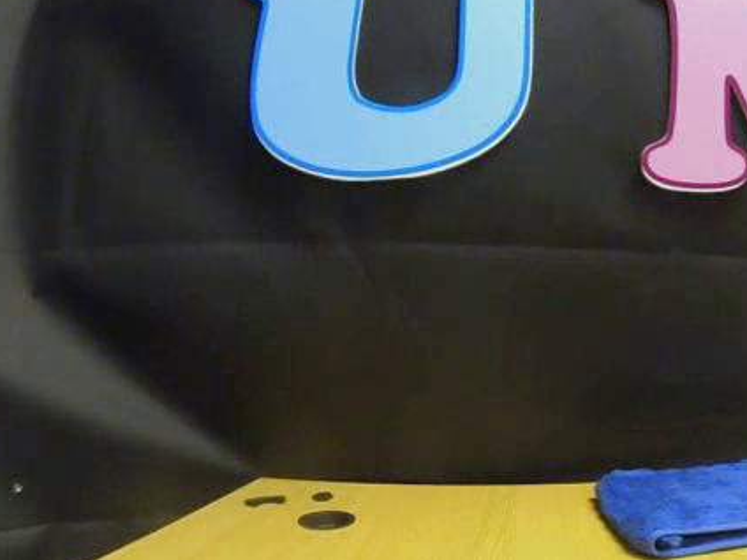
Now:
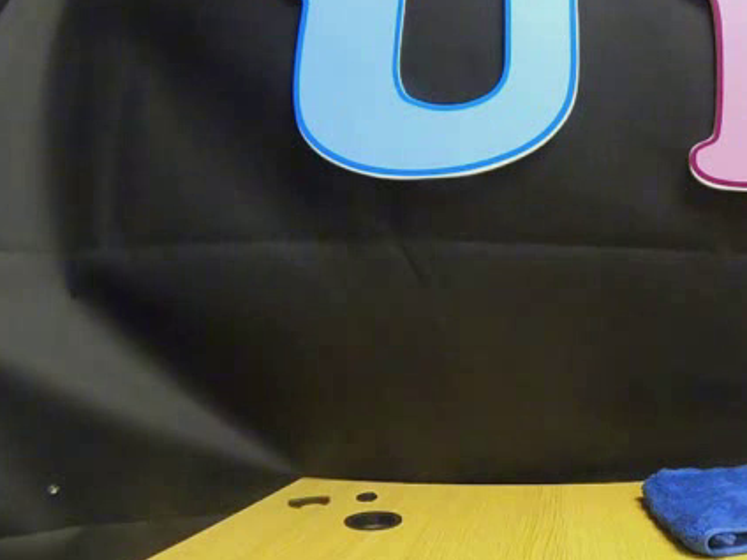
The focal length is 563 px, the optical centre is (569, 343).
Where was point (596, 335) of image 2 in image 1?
[547, 336]
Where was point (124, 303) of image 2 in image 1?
[86, 304]
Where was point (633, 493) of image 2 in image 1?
[585, 494]
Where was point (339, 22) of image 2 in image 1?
[297, 23]
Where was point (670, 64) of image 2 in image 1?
[625, 65]
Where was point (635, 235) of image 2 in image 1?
[586, 236]
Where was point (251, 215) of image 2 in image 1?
[208, 216]
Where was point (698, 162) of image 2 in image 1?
[650, 164]
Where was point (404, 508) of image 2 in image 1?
[357, 507]
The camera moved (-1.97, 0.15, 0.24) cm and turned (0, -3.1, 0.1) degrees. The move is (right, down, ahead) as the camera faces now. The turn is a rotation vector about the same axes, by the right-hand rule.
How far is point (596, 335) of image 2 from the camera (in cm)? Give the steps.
Match in image 1: (547, 336)
Lens distortion: small
With the camera's turn undone = (547, 336) rotated by (0, 3.1, -0.1) degrees = (577, 336)
Shift in x = 577 − 596 = -19 px
Pixels from centre = 577 − 569 = 8 px
Depth = (focal length × move right − pixels from centre × move ahead) ÷ shift = (563 × (-1.97) − 8 × 0.24) ÷ (-19) = (-1109.11 − 1.92) ÷ (-19) = -1111.03 ÷ (-19) = 58.5 cm
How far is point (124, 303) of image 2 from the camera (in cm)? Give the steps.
Match in image 1: (86, 304)
Lens distortion: too large to triangulate
Depth ≈ 51.6 cm
